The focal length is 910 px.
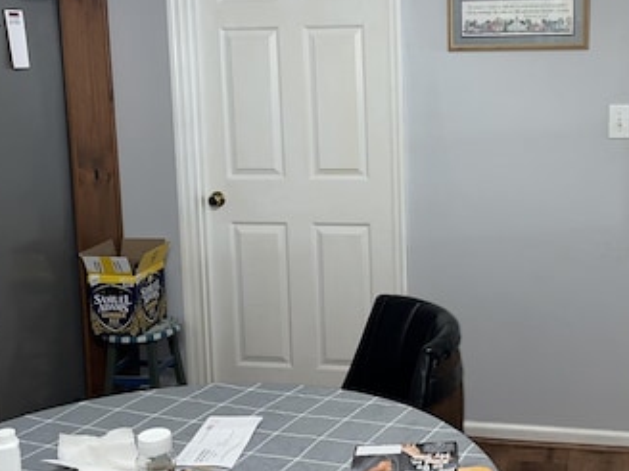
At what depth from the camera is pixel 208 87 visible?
3.50 metres

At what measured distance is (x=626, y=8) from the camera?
292cm

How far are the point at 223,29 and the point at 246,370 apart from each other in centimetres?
134

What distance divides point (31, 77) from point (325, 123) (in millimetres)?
1030

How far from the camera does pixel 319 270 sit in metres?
3.55

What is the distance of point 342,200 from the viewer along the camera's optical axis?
11.3 ft

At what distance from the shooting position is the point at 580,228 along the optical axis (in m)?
3.14

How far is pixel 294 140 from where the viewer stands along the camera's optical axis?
3461 millimetres

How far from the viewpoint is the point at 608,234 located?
10.2 feet

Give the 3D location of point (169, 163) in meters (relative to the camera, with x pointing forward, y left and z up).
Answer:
(3.57, 0.55, 0.28)

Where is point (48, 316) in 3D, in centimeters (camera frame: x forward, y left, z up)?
(341, 93, -28)

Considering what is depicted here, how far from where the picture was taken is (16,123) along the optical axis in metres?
3.21

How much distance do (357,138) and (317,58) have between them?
0.33 meters

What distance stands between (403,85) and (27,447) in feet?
5.97

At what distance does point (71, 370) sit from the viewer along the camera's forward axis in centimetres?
356

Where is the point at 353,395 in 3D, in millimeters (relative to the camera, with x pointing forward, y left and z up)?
(2141, -94, -366)

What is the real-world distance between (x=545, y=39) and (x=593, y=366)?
1189mm

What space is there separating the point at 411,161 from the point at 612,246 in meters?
0.78
